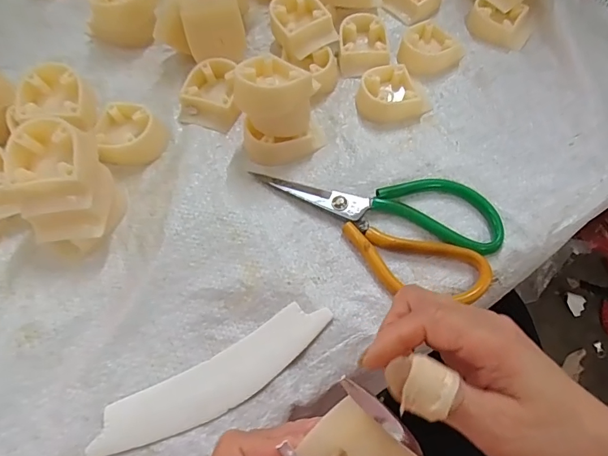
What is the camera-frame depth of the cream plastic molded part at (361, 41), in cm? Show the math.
Edge pixels: (357, 13), (357, 76)
True size across the line of sight ≈ 5.8 cm
Size in pixels = 76 - 13 = 63 px
Focal length ≈ 440 px
Depth = focal length · true size / size in pixels = 440 · 5.8 / 63 = 40.5 cm
